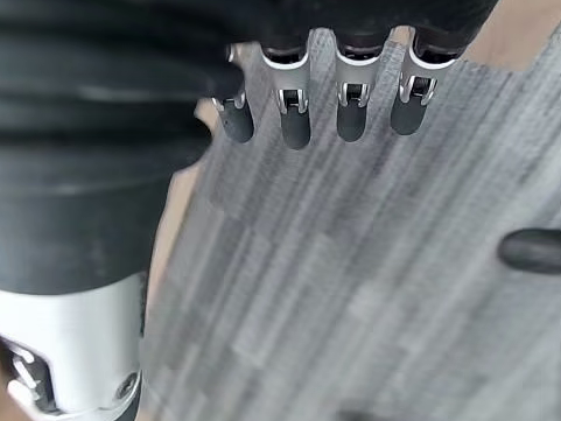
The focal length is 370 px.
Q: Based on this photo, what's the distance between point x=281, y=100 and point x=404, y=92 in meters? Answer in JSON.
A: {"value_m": 0.050}
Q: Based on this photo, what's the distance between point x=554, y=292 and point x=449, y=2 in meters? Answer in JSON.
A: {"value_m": 0.588}
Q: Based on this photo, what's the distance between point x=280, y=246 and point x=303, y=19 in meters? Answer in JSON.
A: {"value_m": 0.608}
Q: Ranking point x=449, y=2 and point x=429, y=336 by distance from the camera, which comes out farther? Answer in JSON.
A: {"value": "point x=429, y=336"}
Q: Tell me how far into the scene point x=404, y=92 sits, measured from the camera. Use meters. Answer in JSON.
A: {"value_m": 0.150}
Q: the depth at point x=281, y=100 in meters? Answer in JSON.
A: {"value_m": 0.148}
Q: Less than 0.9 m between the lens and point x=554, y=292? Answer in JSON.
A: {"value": true}
